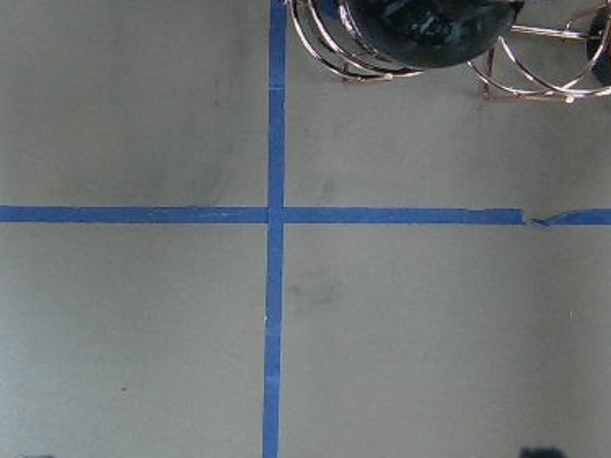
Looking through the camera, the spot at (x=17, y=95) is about 16.9 in away.
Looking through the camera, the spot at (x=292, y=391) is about 19.0 in away.
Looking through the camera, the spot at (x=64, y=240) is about 17.6 in away.
